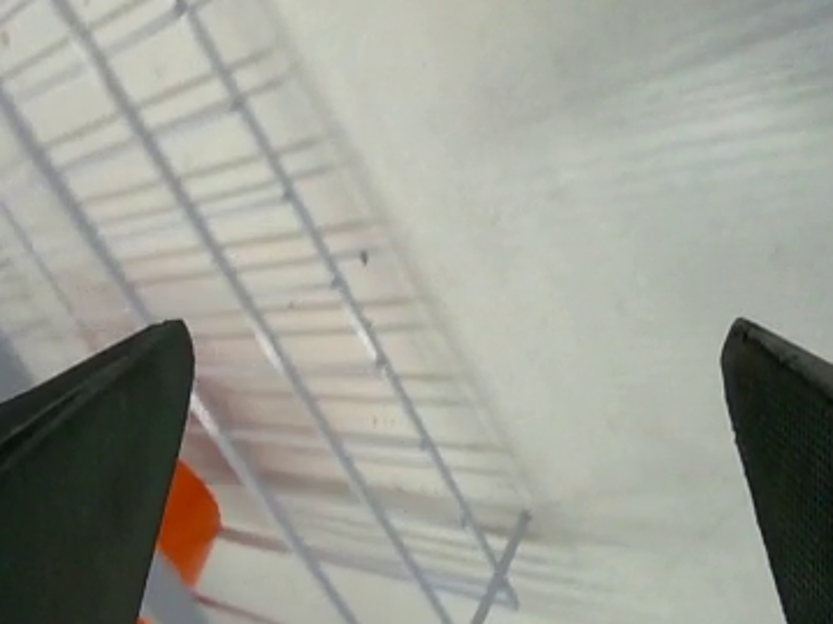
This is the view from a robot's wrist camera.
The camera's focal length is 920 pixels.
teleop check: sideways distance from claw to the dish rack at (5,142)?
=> Left by 20.0 cm.
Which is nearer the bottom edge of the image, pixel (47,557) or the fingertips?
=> Pixel (47,557).
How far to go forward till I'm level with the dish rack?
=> 19.2 cm.
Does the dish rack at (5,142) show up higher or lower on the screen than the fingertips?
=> Higher.
